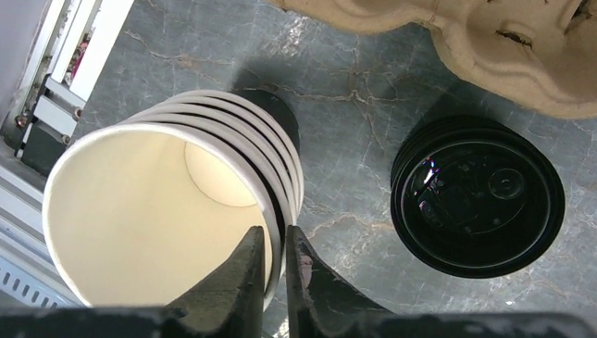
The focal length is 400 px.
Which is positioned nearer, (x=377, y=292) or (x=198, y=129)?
(x=198, y=129)

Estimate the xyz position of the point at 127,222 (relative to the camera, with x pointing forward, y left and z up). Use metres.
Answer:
(0.179, 0.079, -0.025)

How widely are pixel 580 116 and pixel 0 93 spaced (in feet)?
1.423

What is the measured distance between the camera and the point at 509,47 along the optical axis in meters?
0.216

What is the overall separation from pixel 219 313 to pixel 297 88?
23.4 cm

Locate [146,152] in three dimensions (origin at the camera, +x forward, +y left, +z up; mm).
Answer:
(185, 72, 8)

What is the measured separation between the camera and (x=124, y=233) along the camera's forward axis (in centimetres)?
17.7

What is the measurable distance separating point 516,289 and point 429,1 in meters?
0.244

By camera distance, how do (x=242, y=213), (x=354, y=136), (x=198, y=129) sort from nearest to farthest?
(x=198, y=129), (x=242, y=213), (x=354, y=136)

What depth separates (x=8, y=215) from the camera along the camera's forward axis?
0.351 m

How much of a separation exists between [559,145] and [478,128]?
0.100 m

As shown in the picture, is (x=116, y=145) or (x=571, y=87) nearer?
(x=116, y=145)

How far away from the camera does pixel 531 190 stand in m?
0.226

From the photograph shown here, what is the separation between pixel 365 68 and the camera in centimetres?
28.2

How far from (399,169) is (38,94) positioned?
1.002ft

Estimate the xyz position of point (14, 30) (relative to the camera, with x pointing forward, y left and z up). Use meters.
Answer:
(0.318, 0.233, 0.114)

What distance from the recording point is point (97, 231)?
165 millimetres

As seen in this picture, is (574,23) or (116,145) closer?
(116,145)

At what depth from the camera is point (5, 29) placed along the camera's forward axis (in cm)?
30.8

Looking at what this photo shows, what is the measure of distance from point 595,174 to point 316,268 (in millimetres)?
278

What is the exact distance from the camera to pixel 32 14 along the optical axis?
1.067 ft

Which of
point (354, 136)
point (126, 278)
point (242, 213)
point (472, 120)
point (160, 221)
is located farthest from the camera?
point (354, 136)

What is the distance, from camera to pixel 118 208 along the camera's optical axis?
0.574 ft
